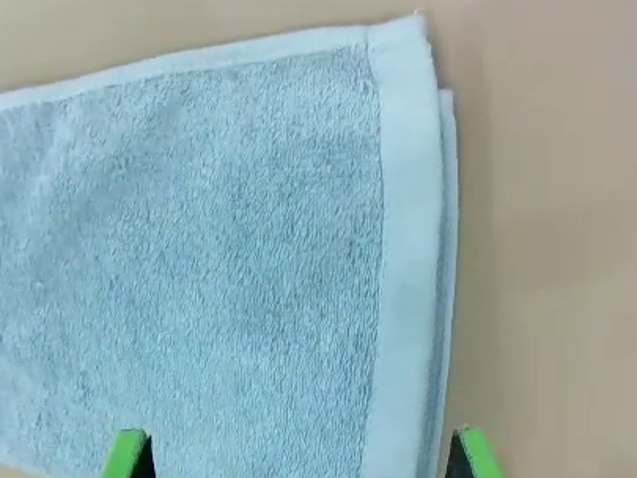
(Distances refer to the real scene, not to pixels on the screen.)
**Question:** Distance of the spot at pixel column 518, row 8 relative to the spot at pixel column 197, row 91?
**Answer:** 0.11 metres

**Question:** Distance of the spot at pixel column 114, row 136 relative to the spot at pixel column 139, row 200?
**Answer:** 0.03 metres

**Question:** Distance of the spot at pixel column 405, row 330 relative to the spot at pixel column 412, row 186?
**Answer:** 0.05 metres

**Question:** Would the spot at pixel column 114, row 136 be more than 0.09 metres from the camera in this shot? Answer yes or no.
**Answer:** yes

